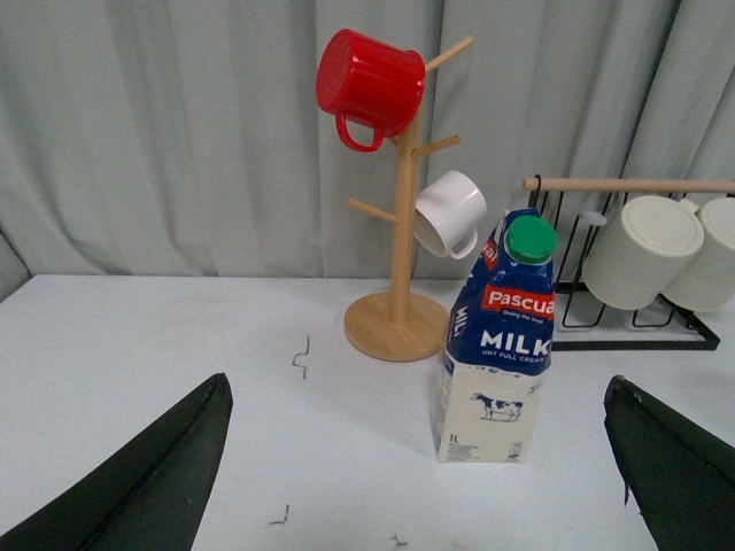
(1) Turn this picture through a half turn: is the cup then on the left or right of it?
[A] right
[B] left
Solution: [B] left
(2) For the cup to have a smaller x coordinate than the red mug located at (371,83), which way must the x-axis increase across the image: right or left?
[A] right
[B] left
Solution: [B] left
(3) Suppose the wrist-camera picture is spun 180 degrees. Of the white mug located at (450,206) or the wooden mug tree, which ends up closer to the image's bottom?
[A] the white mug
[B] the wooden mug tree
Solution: [A] the white mug
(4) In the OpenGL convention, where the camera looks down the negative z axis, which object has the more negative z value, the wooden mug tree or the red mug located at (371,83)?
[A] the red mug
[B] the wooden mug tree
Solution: [B] the wooden mug tree
